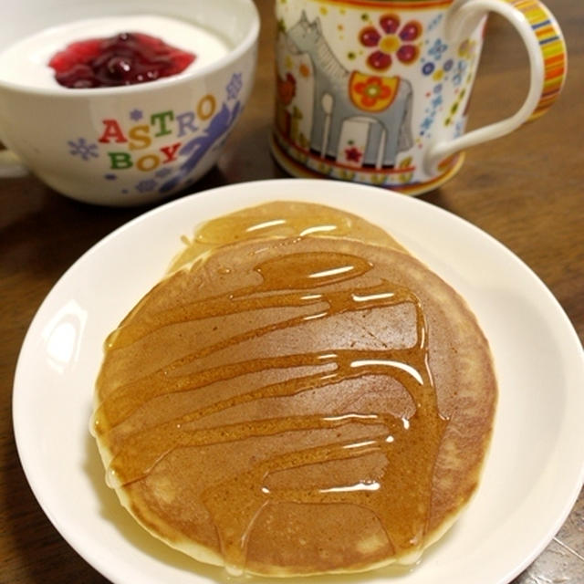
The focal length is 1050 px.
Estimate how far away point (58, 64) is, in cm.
42.3
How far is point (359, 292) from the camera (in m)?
0.364
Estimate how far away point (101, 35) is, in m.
0.448
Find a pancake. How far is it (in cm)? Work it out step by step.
Position in the image: (295, 397)
Opposite edges: (95, 405), (495, 391)
Span in pixels = sqrt((495 - 95)^2 + (405 - 391)^2) = 400 px
Physical span: about 12.8 cm
Depth = focal length * physical span / span in pixels = 1050 * 12.8 / 400 = 33.6 cm
